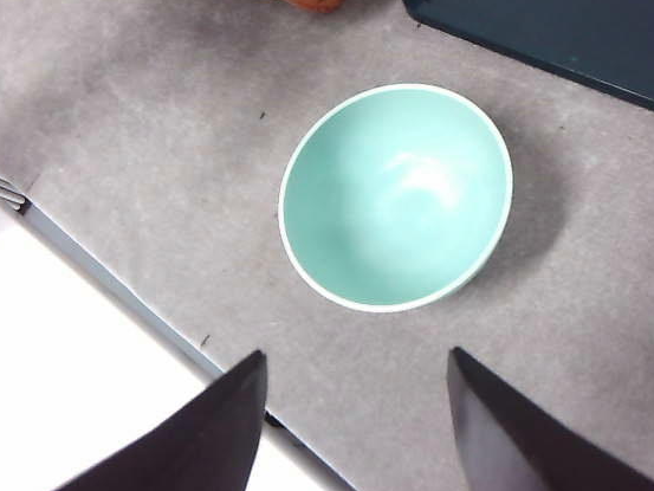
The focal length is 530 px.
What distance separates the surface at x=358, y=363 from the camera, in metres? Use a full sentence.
Measured from the camera, the surface at x=358, y=363 is 0.303 metres away.
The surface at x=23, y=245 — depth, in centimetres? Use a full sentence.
In camera coordinates, the surface at x=23, y=245 has a depth of 43.1 centimetres.
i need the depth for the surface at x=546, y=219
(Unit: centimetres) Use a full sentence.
Along the camera's viewing axis, the surface at x=546, y=219 is 28.4 centimetres out.
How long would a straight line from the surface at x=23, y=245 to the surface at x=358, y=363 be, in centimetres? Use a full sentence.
A straight line from the surface at x=23, y=245 to the surface at x=358, y=363 would be 29.3 centimetres long.
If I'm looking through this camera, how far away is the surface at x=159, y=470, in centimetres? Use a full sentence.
Looking through the camera, the surface at x=159, y=470 is about 7.7 centimetres away.
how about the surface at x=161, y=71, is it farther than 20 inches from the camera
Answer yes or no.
No.
